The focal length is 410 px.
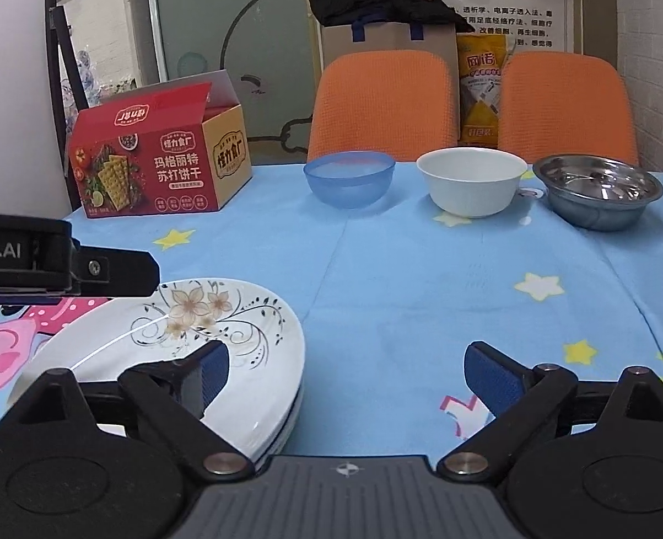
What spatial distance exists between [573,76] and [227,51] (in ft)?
4.115

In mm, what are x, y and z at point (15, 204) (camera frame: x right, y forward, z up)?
(-590, 594, 107)

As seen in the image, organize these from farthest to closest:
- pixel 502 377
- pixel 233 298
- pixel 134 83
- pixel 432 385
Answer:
pixel 134 83 > pixel 233 298 > pixel 432 385 > pixel 502 377

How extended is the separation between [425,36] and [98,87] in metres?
1.554

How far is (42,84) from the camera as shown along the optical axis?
584 millimetres

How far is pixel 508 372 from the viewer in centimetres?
9.9

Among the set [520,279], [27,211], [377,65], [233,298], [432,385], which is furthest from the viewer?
[377,65]

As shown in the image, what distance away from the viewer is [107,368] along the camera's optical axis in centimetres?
23.4

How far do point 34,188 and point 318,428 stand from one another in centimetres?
74.9

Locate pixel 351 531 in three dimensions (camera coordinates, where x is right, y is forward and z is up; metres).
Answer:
(0.002, 0.045, -0.033)

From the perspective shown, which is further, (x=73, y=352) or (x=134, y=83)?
(x=134, y=83)

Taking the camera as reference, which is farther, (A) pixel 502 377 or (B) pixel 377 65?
(B) pixel 377 65

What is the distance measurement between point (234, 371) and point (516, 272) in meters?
0.218

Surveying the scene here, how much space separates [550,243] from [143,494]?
0.358 meters

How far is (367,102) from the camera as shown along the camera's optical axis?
91.8 cm

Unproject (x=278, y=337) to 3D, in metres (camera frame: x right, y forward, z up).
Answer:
(-0.028, 0.218, -0.037)

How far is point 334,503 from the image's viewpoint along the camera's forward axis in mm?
50

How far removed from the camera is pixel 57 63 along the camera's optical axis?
58.9 cm

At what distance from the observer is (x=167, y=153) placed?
0.444 m

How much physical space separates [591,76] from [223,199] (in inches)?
35.15

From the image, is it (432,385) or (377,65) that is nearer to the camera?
(432,385)

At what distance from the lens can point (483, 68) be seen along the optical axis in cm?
112.0

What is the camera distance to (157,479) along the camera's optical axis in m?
0.051
